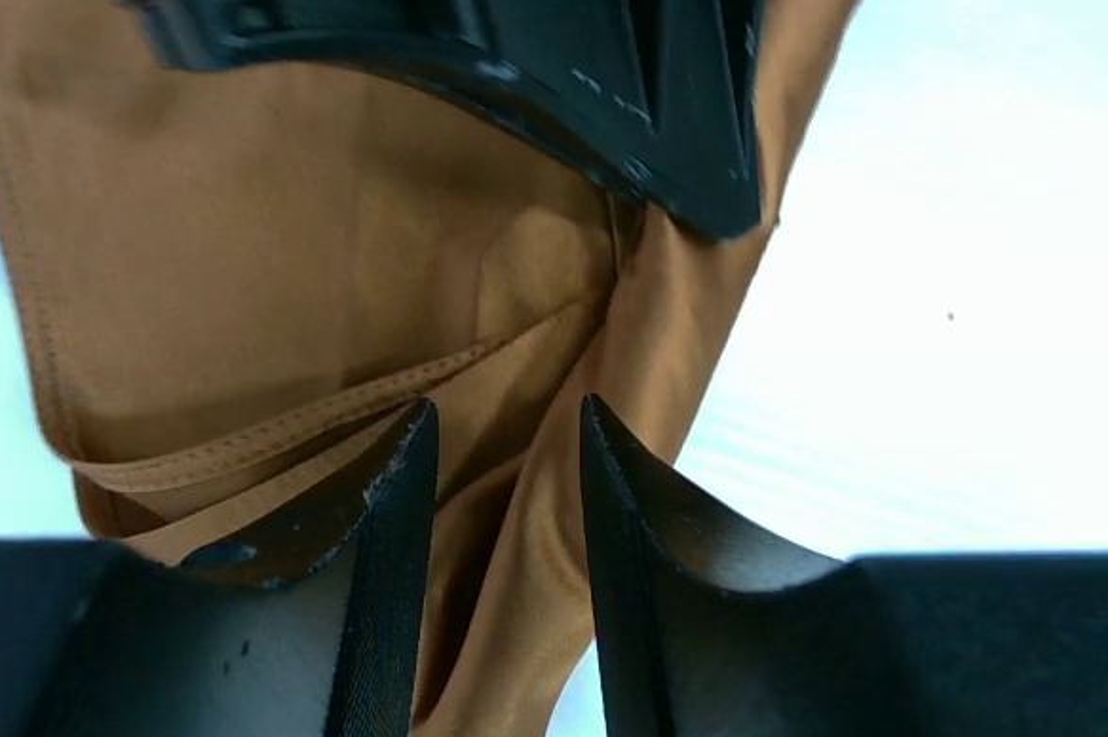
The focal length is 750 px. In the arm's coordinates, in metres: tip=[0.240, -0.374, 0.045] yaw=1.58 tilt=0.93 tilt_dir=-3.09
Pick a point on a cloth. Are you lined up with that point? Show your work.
Cloth: pixel (261, 259)
Spot straight below the gripper: (511, 404)
Gap right in the picture ≈ -0.063 m
Gap up in the picture ≈ 0.037 m
Picture right, in the arm's axes = (cos(yaw), sin(yaw)) = (cos(1.58), sin(1.58)) = (-0.009, 1.000)
Picture up, in the arm's axes = (-sin(yaw), cos(yaw)) = (-1.000, -0.009)
Move = gap right · picture right + gap up · picture up = -0.063 · (-0.009, 1.000) + 0.037 · (-1.000, -0.009) = (-0.036, -0.063) m
New position = tip + move = (0.240, -0.374) + (-0.036, -0.063) = (0.204, -0.437) m
Length of the move = √((-0.036)² + (-0.063)²) = 0.073 m
Lined up (within 0.02 m)? 0.073 ≥ 0.02, so no
